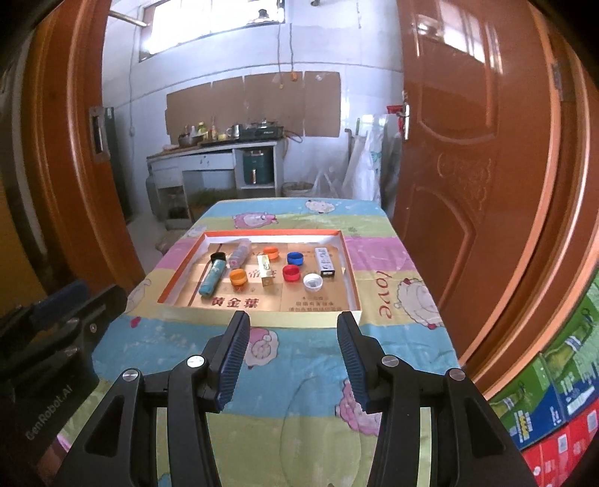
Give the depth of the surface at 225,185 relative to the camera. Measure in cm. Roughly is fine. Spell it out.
Two hundred four centimetres
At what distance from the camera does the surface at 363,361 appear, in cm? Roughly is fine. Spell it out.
Eight centimetres
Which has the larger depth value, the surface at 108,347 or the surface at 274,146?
The surface at 274,146
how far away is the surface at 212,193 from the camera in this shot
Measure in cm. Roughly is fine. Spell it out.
Two hundred five centimetres
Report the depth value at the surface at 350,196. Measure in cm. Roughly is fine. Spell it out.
One hundred fifty-three centimetres
